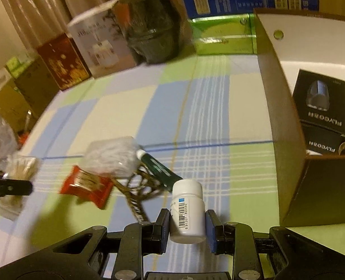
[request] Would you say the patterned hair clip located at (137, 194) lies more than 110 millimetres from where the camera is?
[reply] Yes.
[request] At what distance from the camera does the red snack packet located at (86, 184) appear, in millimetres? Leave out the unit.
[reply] 260
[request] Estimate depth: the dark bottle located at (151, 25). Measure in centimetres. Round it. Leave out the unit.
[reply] 41
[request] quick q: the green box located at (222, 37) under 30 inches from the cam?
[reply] Yes.
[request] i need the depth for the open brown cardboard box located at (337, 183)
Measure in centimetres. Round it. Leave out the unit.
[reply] 11
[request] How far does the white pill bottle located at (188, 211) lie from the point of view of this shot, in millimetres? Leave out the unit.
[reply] 128
